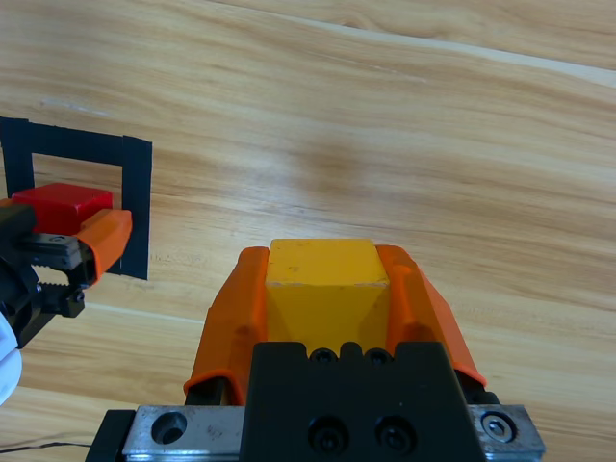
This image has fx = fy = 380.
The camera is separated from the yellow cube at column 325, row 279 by 11.9 cm.
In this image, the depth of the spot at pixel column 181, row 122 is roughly 24.4 cm.
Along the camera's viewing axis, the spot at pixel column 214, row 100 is 24.0 cm out.
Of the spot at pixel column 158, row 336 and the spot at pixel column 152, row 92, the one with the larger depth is the spot at pixel column 158, row 336.
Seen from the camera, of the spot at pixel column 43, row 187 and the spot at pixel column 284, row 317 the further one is the spot at pixel column 43, row 187.
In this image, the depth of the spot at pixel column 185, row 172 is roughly 25.5 cm.
